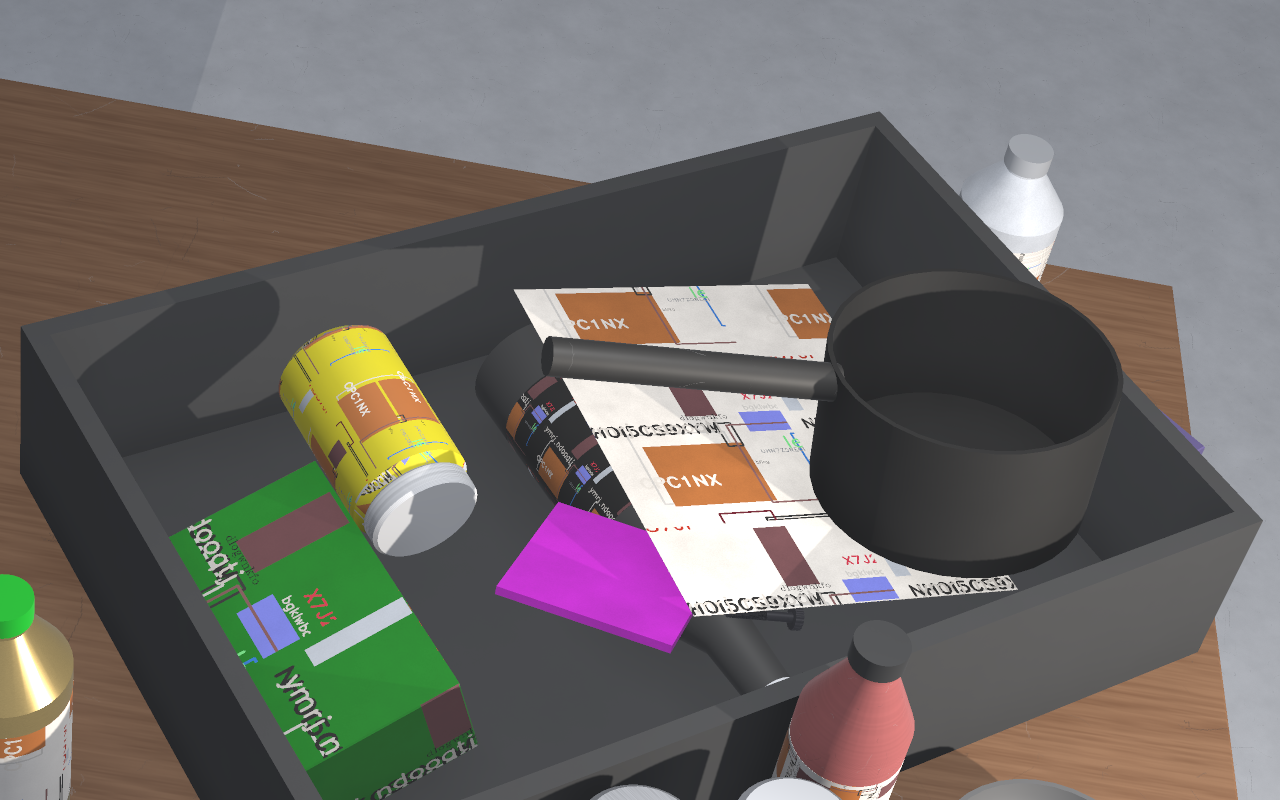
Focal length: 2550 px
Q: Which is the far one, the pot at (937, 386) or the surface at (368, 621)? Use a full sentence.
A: In terms of distance to the camera, between the pot at (937, 386) and the surface at (368, 621) the larger belongs to the pot at (937, 386).
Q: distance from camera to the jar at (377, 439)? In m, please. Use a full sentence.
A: The photo places the jar at (377, 439) at a depth of 1.39 m.
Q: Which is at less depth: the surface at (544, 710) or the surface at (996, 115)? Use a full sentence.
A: Comparing the surface at (544, 710) and the surface at (996, 115), the smaller distance from the camera belongs to the surface at (544, 710).
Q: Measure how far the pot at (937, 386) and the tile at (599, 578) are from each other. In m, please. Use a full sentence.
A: Taking depth into account, the pot at (937, 386) and the tile at (599, 578) are 0.28 m apart.
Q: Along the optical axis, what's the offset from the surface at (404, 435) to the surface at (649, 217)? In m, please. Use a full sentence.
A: The surface at (649, 217) is more remote from the camera than the surface at (404, 435) by 0.25 m.
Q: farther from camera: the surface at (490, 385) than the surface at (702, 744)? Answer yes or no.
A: yes
